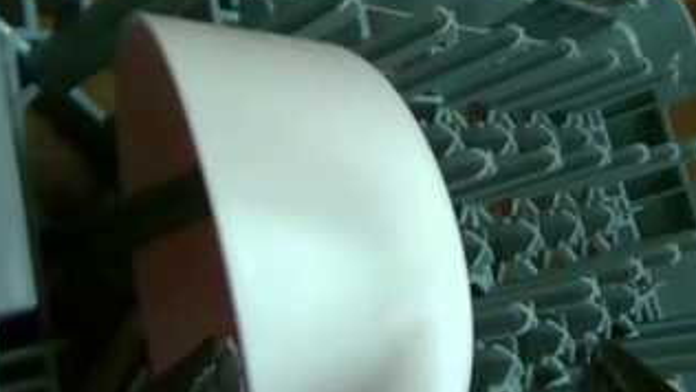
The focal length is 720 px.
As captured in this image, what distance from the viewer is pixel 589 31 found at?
473 millimetres

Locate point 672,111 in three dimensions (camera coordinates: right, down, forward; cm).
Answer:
(22.8, -5.9, 48.1)

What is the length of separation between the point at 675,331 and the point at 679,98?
6.23 inches

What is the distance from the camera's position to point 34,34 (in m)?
0.20

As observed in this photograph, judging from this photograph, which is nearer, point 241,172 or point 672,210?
point 241,172

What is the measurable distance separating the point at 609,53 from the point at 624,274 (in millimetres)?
152

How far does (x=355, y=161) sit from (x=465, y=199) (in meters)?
0.22

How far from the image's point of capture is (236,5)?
244mm

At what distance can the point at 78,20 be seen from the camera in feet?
0.60

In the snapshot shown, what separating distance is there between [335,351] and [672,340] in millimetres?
361

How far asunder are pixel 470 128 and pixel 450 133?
2.5 centimetres

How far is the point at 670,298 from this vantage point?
0.48 m

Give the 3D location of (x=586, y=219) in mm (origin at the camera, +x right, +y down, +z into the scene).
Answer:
(149, 14, 439)

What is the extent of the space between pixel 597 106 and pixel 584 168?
0.07m

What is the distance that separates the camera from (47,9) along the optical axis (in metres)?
0.21

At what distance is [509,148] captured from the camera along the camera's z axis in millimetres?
379

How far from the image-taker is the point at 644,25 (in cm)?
47.5

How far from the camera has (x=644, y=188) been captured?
0.49 m

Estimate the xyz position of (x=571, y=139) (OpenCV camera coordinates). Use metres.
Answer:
(0.142, -0.036, 0.444)
